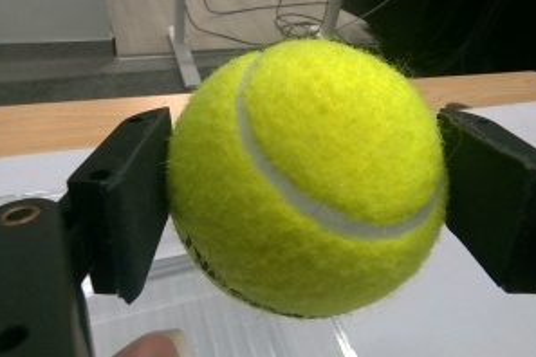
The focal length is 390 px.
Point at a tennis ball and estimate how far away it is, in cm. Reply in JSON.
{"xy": [307, 183], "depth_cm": 6.4}
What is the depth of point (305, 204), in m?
0.06
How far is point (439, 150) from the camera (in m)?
0.08
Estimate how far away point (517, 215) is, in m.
0.08
